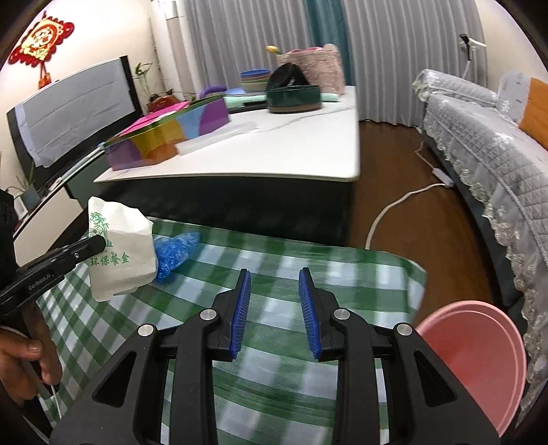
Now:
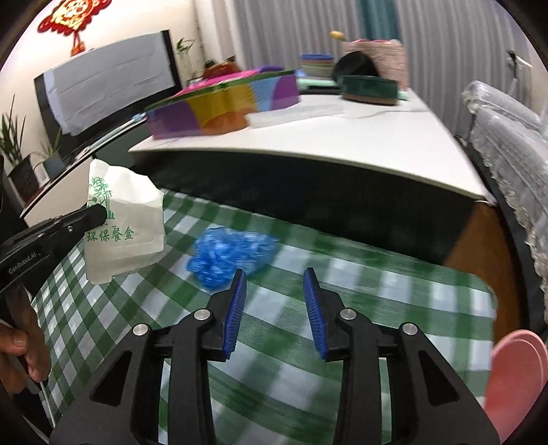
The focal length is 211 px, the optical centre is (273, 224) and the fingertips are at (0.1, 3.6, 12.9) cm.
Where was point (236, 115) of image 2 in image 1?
[167, 146]
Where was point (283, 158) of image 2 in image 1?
[206, 177]
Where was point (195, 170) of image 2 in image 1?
[146, 194]
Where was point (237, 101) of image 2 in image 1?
[166, 134]
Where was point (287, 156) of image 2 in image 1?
[208, 176]
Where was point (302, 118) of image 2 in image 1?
[221, 139]
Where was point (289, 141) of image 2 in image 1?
[209, 162]
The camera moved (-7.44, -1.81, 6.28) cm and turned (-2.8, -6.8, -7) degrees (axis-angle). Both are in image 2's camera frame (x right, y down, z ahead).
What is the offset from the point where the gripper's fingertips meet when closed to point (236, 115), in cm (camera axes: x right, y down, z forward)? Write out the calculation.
In image 1: (167, 146)
Lens distortion: too large to triangulate
Depth by eye ≈ 26.0 cm
Right of the camera ≈ -5.2 cm
Down from the camera ≈ -15.1 cm
From the fingertips = (right, down, depth) - fingertips = (-5.2, -15.1, 26.0) - (0.1, 3.6, 12.9) = (-5.3, -18.7, 13.1) cm
Would closing now pinch that exact spot? no
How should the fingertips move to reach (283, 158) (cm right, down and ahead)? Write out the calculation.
In image 1: (206, 177)
Lens distortion: too large to triangulate
Depth by eye ≈ 20.1 cm
Right of the camera ≈ 0.9 cm
Down from the camera ≈ -6.5 cm
From the fingertips = (right, down, depth) - fingertips = (0.9, -6.5, 20.1) - (0.1, 3.6, 12.9) = (0.8, -10.1, 7.2) cm
Would closing now pinch that exact spot? no
